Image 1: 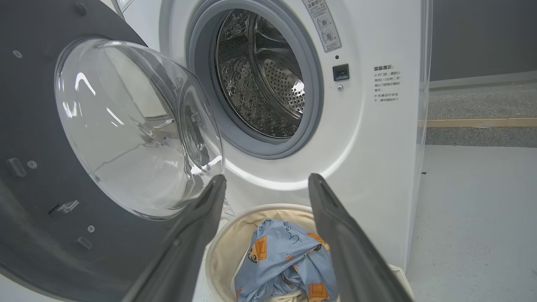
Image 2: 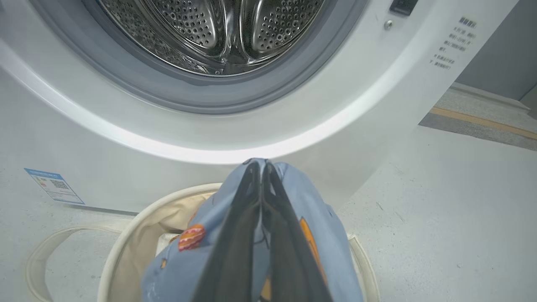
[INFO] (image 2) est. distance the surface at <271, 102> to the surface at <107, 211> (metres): 0.468
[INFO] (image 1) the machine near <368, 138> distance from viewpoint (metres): 0.312
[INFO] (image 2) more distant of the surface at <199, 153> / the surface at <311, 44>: surface at <199, 153>
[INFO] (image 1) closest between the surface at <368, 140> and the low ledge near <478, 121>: surface at <368, 140>
